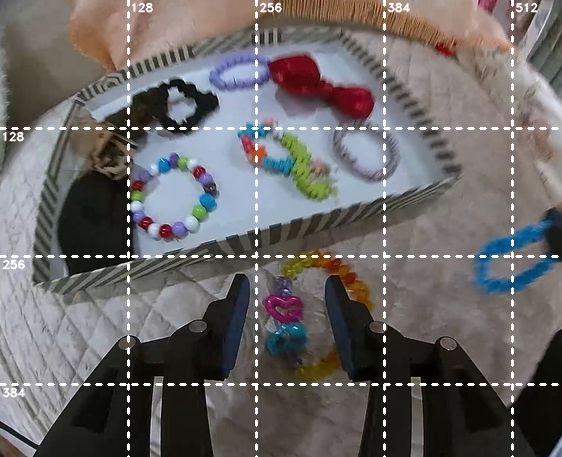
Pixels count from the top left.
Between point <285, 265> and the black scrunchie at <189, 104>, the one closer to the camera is point <285, 265>.
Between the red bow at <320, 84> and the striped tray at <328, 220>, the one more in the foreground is the striped tray.
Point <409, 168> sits 18 centimetres from the camera.
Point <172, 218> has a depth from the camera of 16 centimetres.
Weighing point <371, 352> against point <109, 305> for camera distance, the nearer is point <371, 352>.
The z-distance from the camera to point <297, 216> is 16 centimetres.
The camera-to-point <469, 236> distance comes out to 16 centimetres.
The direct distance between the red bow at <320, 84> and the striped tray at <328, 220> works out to 13 centimetres.
